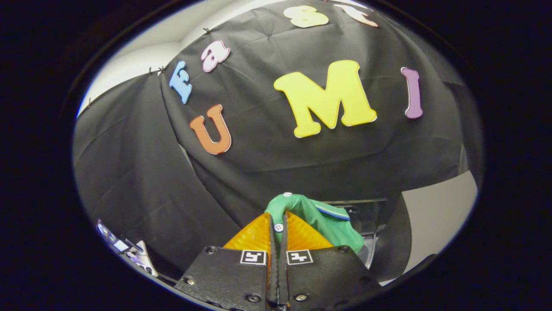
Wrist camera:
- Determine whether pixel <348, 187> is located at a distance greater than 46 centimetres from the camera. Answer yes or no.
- Yes
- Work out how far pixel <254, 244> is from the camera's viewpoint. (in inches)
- Roughly 3.1 inches from the viewpoint.
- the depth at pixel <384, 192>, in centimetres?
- The camera is 60.7 centimetres from pixel <384, 192>.
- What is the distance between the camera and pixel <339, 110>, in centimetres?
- 47.5 centimetres from the camera.
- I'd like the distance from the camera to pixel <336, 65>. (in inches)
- Approximately 14.8 inches.
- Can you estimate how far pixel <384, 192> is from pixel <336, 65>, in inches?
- I get 30.6 inches.
